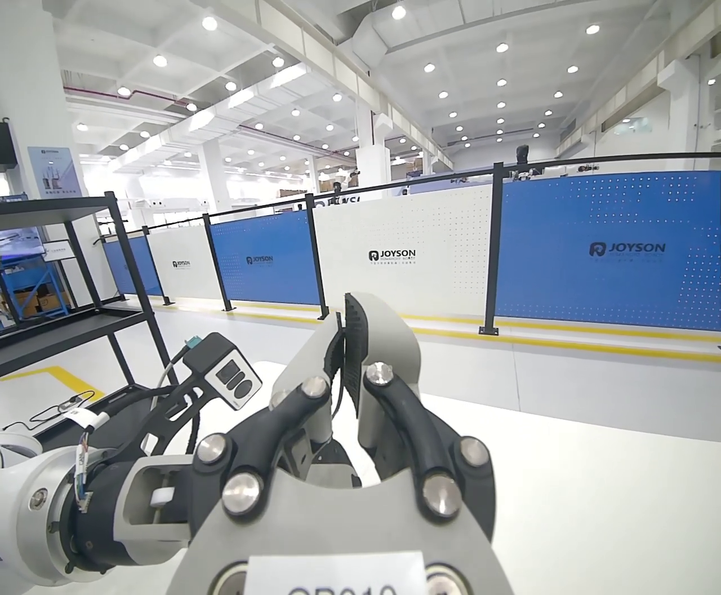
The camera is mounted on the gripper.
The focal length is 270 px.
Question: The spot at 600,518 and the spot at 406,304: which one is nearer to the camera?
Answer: The spot at 600,518

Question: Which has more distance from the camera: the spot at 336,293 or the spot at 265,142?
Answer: The spot at 265,142

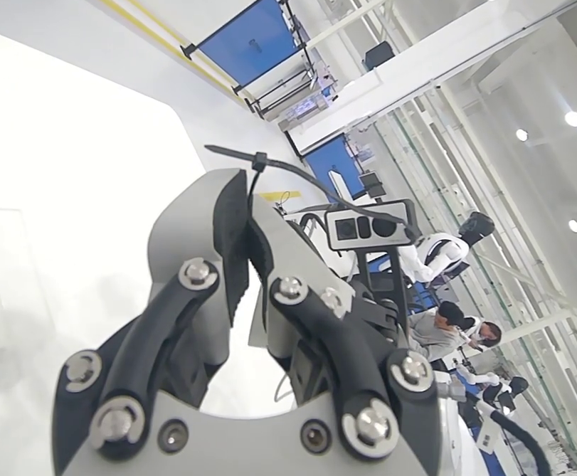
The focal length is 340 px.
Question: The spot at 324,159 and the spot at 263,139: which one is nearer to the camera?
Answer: The spot at 263,139

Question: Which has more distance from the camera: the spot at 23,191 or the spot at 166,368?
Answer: The spot at 23,191

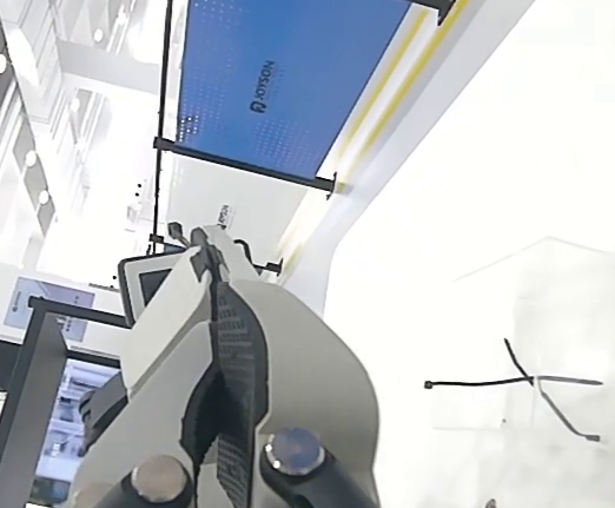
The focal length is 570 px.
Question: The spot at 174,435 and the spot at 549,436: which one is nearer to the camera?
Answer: The spot at 174,435

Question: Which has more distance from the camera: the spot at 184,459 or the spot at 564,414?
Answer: The spot at 564,414

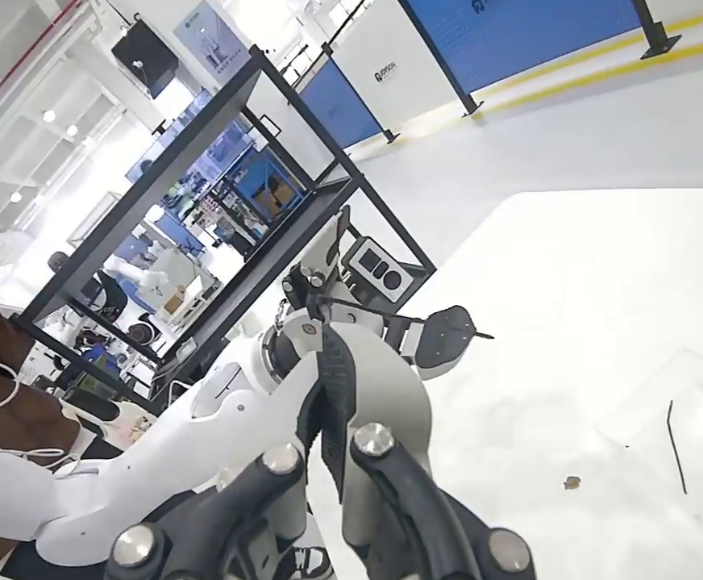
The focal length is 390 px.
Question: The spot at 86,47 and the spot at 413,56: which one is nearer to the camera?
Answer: The spot at 413,56

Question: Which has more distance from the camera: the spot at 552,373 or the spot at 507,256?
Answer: The spot at 507,256

